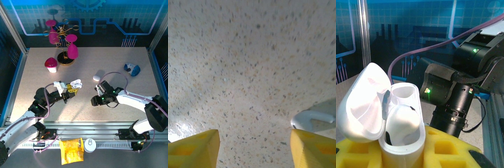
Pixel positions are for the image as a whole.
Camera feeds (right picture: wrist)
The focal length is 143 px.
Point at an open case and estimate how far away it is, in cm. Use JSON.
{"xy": [402, 152], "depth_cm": 6.1}
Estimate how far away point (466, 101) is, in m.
0.243
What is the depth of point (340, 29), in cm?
72.9
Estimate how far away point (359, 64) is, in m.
0.906
